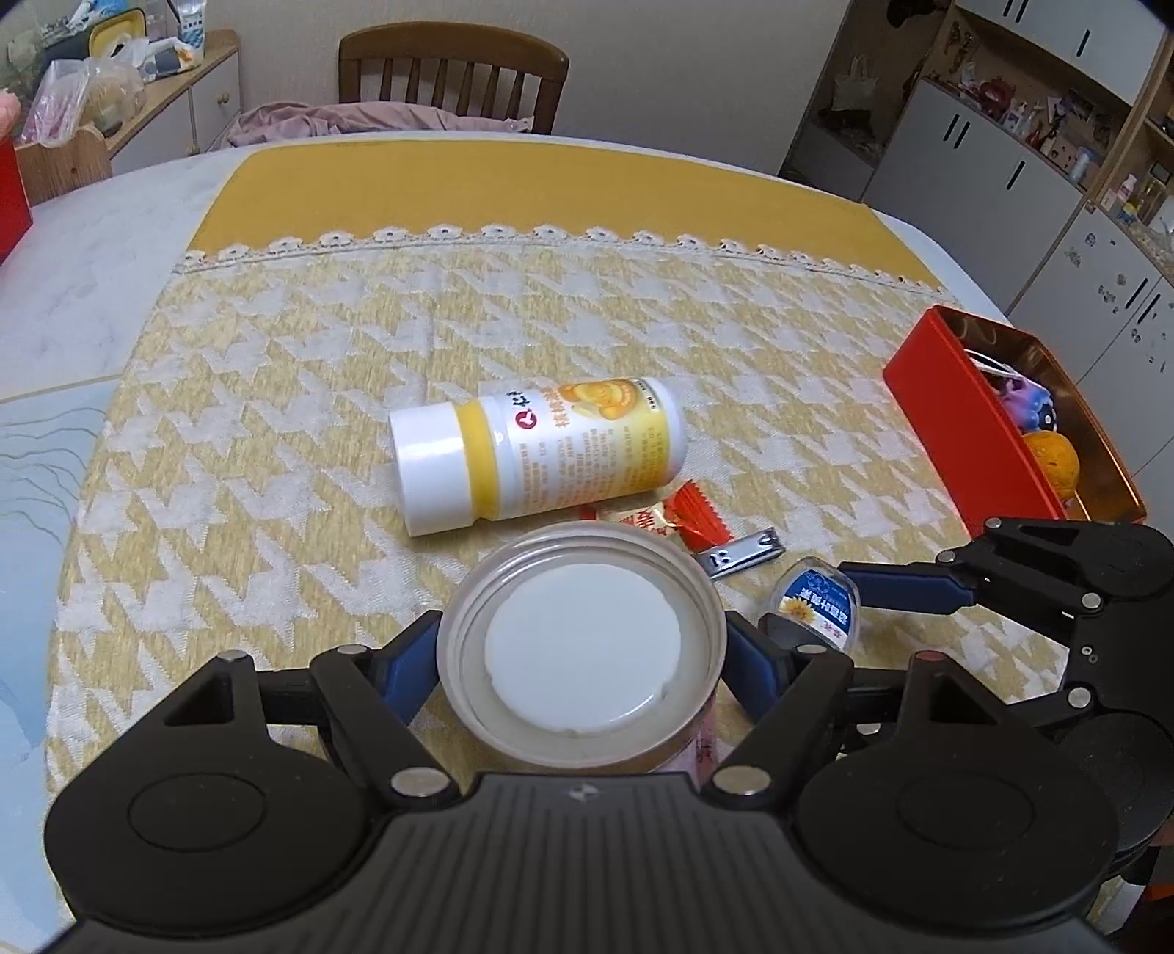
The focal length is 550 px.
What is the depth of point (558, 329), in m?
0.282
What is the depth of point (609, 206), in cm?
37.4
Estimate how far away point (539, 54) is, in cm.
71.3
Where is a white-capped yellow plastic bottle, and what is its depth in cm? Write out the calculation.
Pixel: (536, 452)
Endpoints: (530, 388), (551, 510)
Size in the image = sqrt((551 - 530)^2 + (510 - 388)^2) = 124 px
Physical size ≈ 4.4 cm
Distance = focal length * physical size / size in the image = 550 * 4.4 / 124 = 19.5 cm
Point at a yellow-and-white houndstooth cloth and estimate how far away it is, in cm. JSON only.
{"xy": [293, 412], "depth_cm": 21.9}
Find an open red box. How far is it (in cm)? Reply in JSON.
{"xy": [953, 412], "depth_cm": 27.4}
